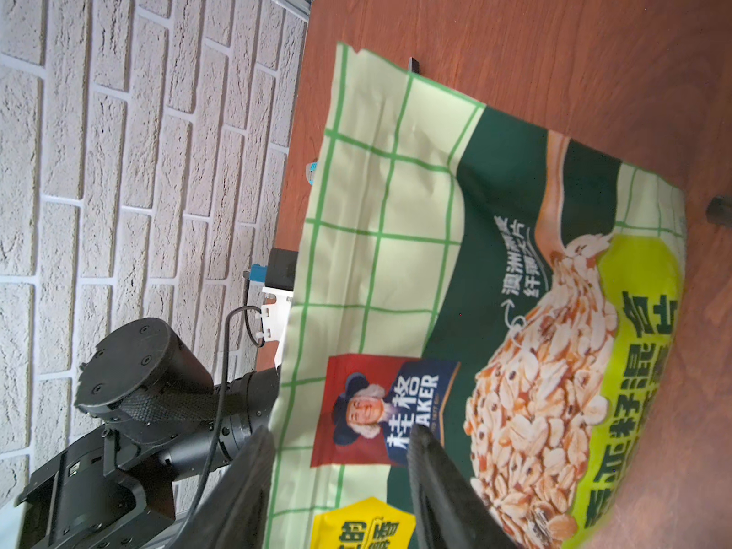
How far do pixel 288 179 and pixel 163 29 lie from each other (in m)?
0.285

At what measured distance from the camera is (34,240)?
41.0 cm

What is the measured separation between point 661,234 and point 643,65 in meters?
0.128

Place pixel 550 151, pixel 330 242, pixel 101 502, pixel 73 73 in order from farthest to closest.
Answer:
1. pixel 73 73
2. pixel 101 502
3. pixel 550 151
4. pixel 330 242

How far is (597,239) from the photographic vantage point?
0.437ft

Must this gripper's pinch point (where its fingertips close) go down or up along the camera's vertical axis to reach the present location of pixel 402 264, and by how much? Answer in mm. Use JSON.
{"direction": "up", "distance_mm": 52}

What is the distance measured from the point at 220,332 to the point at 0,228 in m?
0.352

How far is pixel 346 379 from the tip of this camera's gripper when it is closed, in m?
0.019

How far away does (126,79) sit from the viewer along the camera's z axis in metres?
0.444

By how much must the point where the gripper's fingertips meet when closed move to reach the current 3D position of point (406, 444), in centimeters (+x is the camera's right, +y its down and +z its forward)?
(2.0, 0.3, 0.9)

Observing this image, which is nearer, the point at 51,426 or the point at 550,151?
the point at 550,151

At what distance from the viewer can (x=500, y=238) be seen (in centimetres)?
11.1

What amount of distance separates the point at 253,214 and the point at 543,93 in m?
0.523

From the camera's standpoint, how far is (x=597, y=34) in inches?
8.83

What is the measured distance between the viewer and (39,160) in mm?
398

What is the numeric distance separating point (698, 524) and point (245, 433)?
270 mm

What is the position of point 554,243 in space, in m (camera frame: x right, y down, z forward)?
(0.072, -0.011, 0.124)

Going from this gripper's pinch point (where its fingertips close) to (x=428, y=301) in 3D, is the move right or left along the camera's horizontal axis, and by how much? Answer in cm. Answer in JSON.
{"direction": "right", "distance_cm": 2.6}

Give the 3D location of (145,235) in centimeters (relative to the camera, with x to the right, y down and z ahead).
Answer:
(-38.0, -6.2, 50.2)

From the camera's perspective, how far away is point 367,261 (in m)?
0.093

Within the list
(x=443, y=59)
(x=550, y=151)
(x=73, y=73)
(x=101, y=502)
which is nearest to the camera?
(x=550, y=151)

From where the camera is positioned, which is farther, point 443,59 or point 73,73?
point 73,73

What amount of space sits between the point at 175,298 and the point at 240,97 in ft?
1.224

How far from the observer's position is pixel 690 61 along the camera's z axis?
7.51 inches

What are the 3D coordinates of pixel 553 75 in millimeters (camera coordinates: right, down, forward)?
(142, -141, 244)

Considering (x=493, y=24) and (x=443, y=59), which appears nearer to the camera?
(x=493, y=24)

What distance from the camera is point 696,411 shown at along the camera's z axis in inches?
7.19
